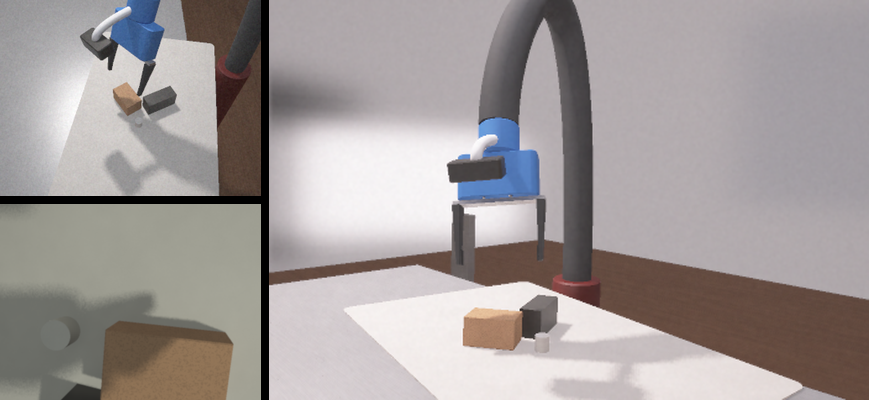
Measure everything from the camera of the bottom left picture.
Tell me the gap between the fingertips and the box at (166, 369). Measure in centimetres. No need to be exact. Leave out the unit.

7

